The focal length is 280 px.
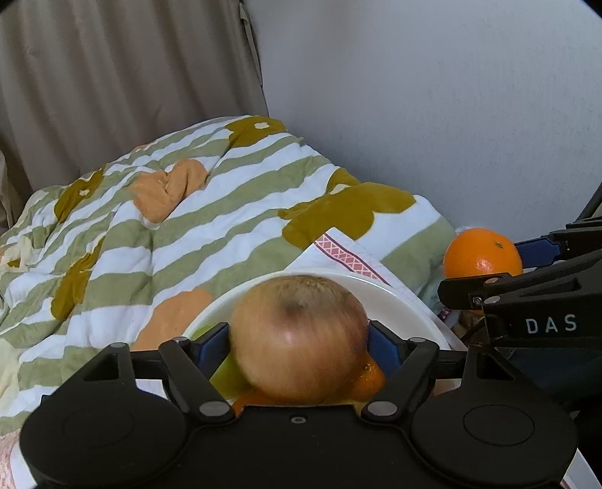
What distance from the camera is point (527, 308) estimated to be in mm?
76

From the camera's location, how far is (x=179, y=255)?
1.817 feet

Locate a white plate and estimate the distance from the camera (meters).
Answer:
(406, 306), 0.195 meters

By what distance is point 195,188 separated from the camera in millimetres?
689

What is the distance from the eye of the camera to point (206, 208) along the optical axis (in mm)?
642

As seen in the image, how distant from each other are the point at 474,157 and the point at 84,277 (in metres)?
0.871

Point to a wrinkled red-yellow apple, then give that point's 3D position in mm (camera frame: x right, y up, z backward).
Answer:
(299, 335), at (-1, -37, -113)

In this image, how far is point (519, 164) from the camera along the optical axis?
16.76 inches

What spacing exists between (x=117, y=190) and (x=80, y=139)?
481 mm

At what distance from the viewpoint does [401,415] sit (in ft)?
0.186

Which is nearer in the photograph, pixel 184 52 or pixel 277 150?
pixel 277 150

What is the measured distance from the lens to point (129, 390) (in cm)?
5.9

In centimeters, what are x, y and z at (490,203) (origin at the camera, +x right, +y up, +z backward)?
(42.5, 9.8, -53.5)

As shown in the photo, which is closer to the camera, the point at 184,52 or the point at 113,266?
the point at 113,266

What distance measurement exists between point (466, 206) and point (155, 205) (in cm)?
74.6

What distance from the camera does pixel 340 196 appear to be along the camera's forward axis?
0.474 meters

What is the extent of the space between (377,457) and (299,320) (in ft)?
0.248

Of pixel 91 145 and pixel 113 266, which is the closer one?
pixel 113 266

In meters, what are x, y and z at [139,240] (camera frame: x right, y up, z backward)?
(-0.351, 0.012, -0.548)
